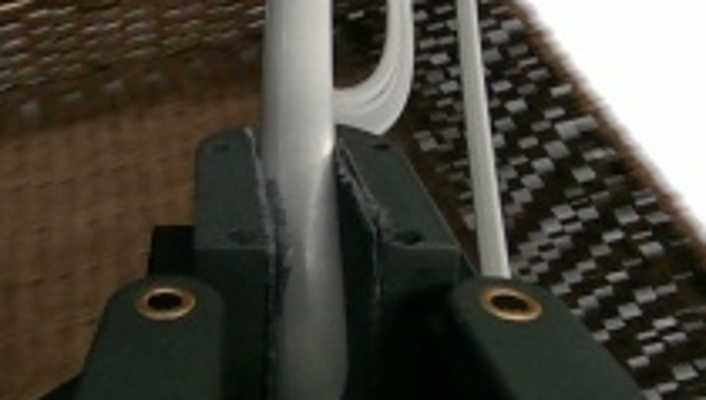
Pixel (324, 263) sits 92 mm from the camera.
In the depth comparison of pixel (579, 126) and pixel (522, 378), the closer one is pixel (522, 378).
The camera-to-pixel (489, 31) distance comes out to 323 mm.
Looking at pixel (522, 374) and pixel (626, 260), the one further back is pixel (626, 260).
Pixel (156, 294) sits 74 mm from the camera.
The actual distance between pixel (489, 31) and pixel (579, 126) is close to 61 mm.
